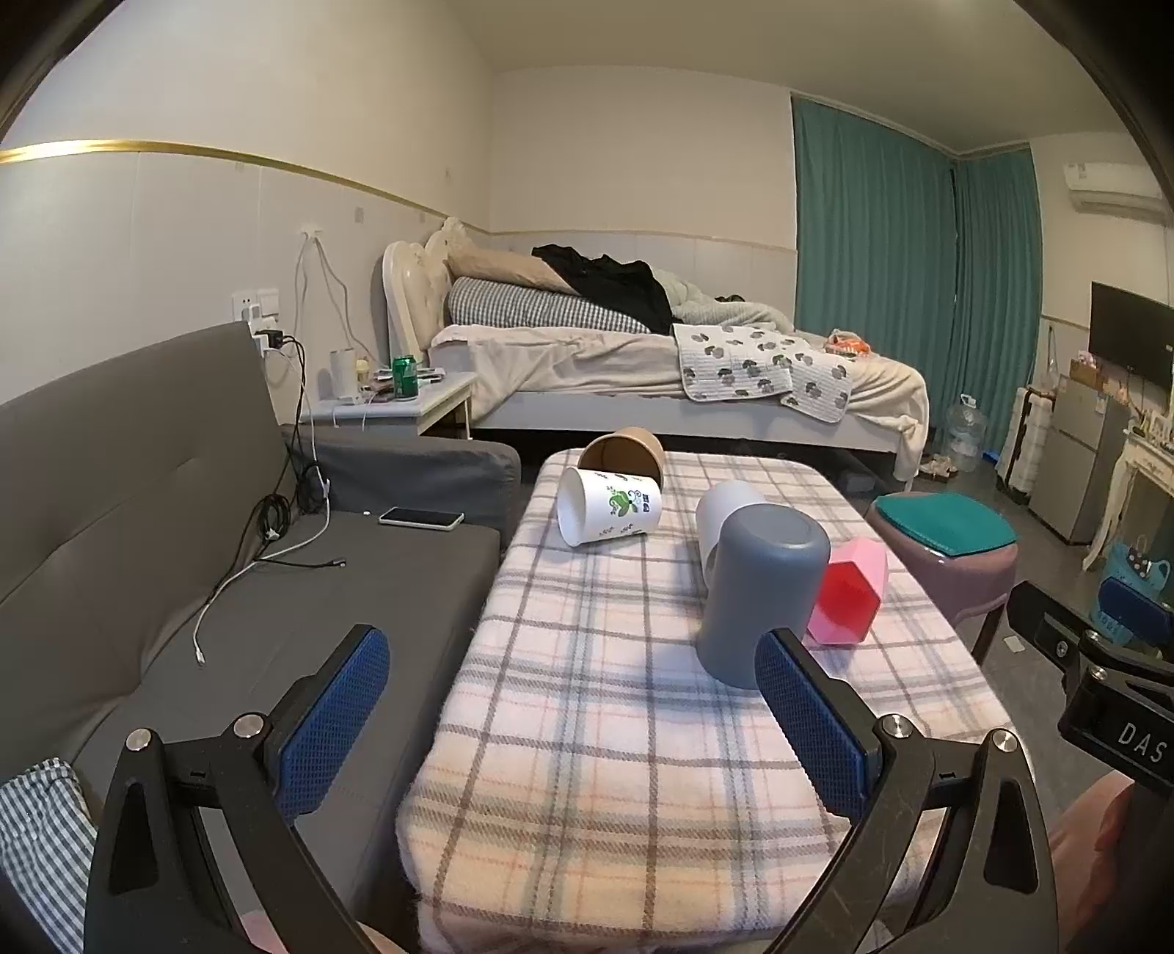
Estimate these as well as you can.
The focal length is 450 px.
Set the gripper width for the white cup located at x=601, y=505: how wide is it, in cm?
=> 5.7
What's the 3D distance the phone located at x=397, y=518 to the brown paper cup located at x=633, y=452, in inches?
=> 23.2
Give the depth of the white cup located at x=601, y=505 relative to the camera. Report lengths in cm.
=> 38.3
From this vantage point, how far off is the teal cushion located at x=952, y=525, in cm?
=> 52.7
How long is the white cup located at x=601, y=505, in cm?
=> 9.9
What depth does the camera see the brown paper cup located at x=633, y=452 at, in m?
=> 0.451
